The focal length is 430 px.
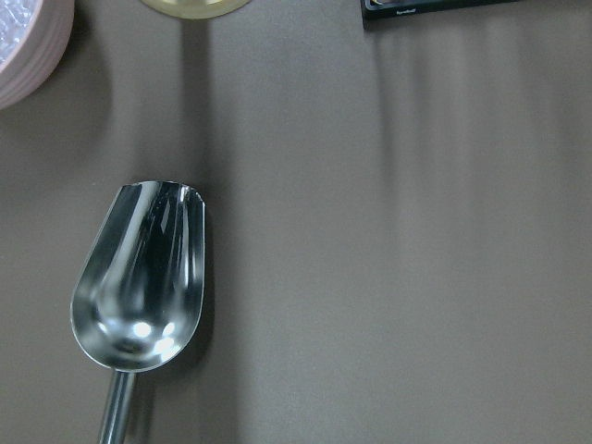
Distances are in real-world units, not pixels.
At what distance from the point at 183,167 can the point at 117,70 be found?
10.0 centimetres

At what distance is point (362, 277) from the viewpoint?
359mm

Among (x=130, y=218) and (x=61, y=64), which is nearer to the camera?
(x=130, y=218)

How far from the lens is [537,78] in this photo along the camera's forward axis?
1.177 ft

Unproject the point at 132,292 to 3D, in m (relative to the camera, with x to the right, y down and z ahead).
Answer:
(-0.127, 0.056, 0.332)

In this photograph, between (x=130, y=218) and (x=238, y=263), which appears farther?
(x=238, y=263)

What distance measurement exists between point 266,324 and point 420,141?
20.1 centimetres

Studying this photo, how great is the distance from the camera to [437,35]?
0.360m

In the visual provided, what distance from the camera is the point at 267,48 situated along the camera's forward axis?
36.1cm

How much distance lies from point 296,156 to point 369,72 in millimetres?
94

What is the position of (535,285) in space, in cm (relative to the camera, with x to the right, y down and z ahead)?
(19.9, 5.4, 35.8)

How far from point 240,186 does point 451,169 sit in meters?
0.178

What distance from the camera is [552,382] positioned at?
0.357m

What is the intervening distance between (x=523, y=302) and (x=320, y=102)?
239mm

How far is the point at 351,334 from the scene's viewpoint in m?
0.359

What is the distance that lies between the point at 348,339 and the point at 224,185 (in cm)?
16.7

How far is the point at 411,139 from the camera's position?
14.15 inches

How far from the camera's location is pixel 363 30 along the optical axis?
1.183 ft

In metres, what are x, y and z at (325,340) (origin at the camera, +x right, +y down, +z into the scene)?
(0.023, 0.101, 0.359)

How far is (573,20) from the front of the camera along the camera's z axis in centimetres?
35.8
